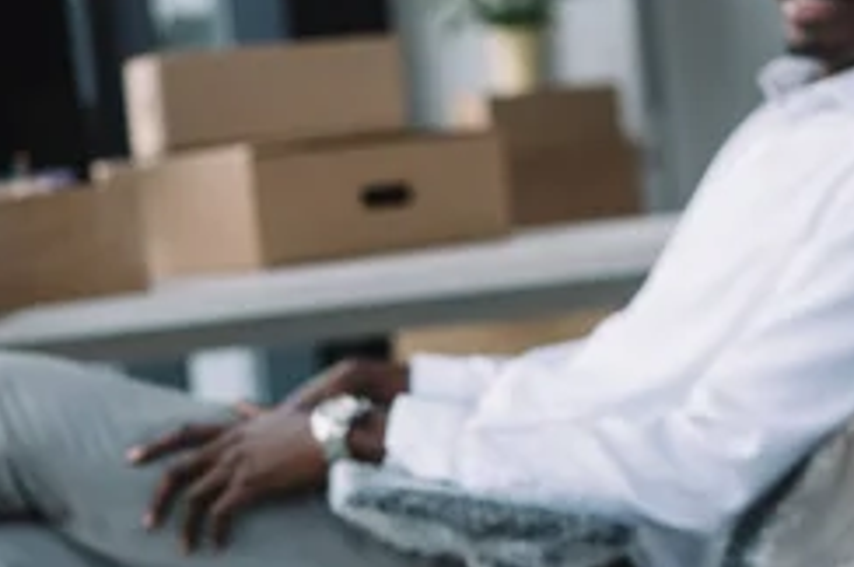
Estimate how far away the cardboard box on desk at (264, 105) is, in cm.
391.4
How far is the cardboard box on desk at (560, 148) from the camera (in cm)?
441.4
